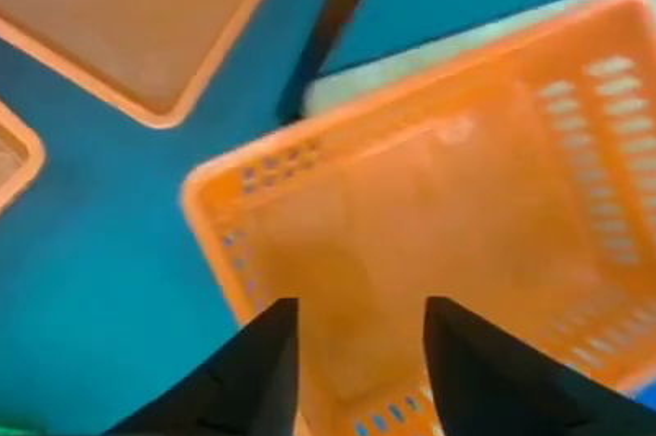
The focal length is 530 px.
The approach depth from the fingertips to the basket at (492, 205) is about 139 mm.
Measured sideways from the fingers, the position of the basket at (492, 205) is 66 mm to the right.
